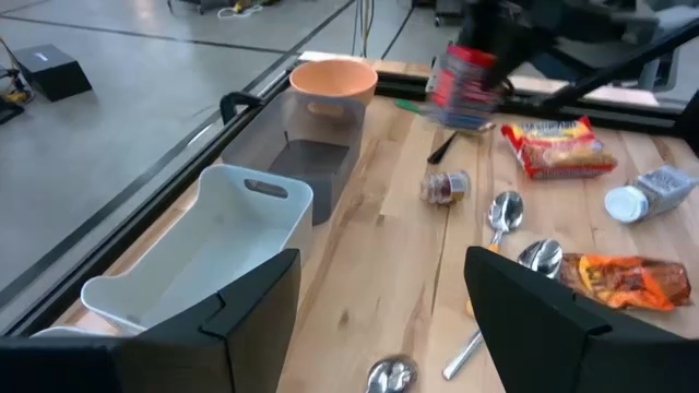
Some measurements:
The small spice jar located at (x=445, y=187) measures 4.0 centimetres across.
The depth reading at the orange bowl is 67.0 centimetres.
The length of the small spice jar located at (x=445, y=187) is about 6.3 centimetres.
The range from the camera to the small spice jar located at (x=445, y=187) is 45.9 centimetres.
